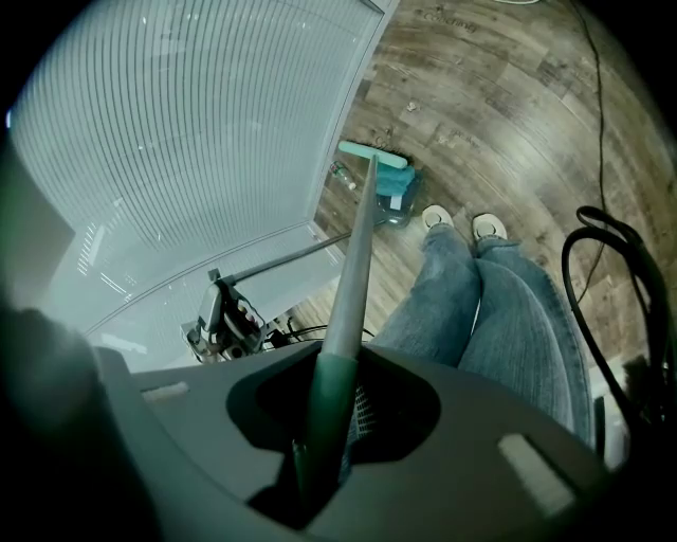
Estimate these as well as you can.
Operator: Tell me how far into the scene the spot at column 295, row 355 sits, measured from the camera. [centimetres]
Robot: The spot at column 295, row 355 sits about 7.3 cm away.
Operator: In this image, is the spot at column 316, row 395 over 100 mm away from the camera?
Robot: no
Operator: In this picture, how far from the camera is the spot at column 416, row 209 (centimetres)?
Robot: The camera is 61.1 cm from the spot at column 416, row 209.
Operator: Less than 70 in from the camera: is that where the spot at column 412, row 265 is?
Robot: yes
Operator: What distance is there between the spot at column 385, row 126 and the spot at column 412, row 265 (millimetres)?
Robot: I get 637 mm.
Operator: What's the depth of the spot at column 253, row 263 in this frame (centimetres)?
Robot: 87.3 cm.
